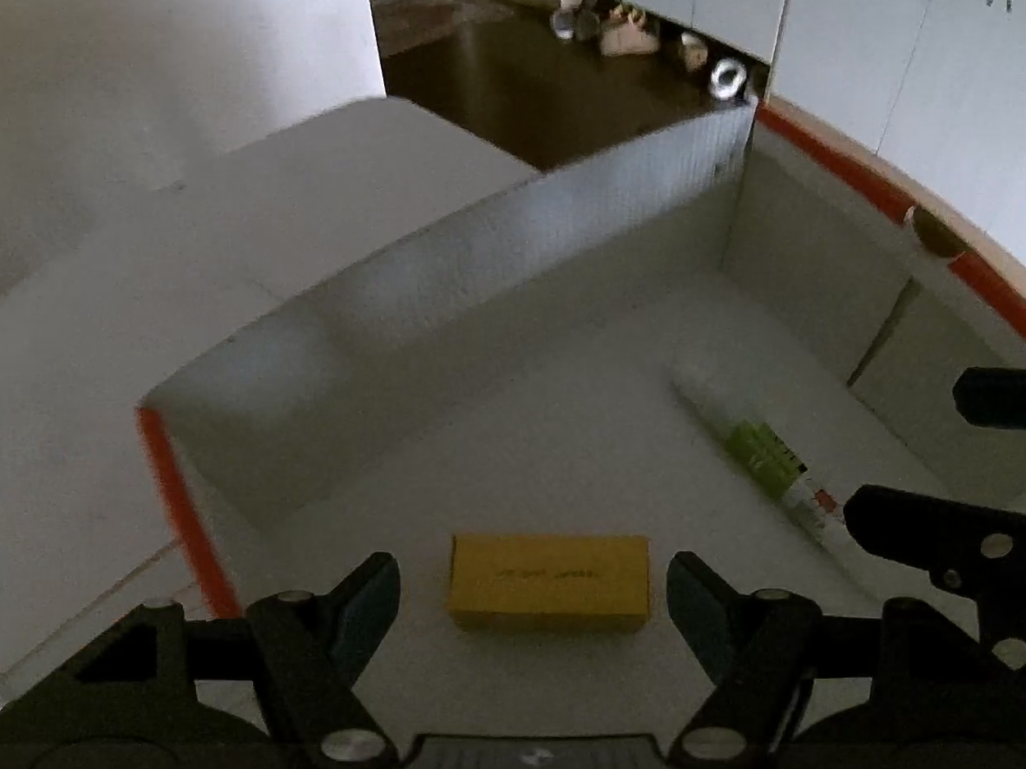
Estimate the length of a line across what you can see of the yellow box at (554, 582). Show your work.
True size ≈ 7.0 cm
Opposite edges: (451, 582), (648, 583)
Size in the image = √((648 - 451)² + (583 - 582)²) = 197 px
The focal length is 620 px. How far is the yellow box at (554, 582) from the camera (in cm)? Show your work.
Depth = focal length · true size / size in the image = 620 · 7.0 / 197 = 22.0 cm
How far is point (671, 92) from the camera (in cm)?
183.1
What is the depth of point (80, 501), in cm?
26.5
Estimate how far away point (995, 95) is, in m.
1.086
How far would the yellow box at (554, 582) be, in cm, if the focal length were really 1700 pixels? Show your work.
Depth = focal length · true size / size in the image = 1700 · 7.0 / 197 = 60.4 cm
